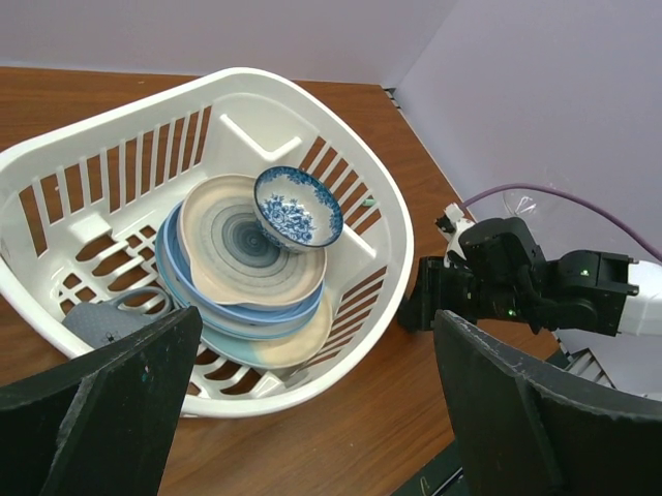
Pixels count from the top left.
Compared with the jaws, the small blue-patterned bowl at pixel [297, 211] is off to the left.
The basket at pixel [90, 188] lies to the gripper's left.
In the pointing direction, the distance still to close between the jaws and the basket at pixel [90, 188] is 25 centimeters.
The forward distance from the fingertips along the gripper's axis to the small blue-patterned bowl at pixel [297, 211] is 32 centimeters.
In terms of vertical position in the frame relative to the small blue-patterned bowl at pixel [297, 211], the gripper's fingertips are further down.
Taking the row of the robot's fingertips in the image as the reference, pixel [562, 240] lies above it.
